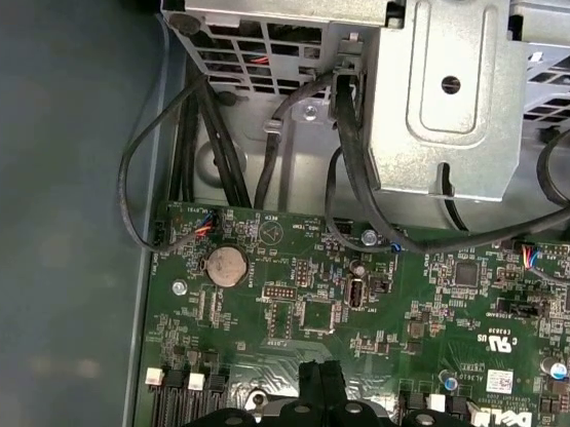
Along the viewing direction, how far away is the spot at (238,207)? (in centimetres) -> Somewhere near 21.2 cm.
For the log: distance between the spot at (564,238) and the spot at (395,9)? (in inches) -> Approximately 6.4 in.
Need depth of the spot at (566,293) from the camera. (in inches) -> Around 8.1 in.
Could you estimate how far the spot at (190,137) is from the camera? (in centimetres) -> About 22.8 cm from the camera.
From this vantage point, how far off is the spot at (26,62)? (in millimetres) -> About 112 mm.
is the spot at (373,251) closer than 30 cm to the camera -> Yes.
